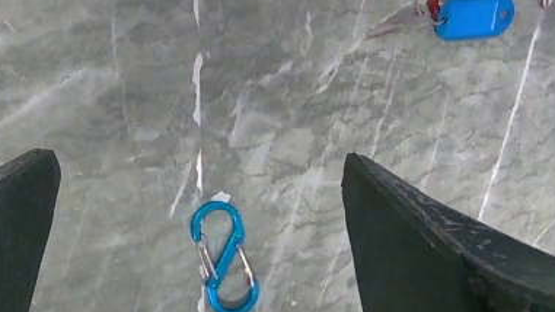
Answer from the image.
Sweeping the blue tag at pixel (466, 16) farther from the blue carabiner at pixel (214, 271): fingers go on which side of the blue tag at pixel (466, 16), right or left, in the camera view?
left

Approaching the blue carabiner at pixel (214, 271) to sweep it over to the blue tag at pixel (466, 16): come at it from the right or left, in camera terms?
left

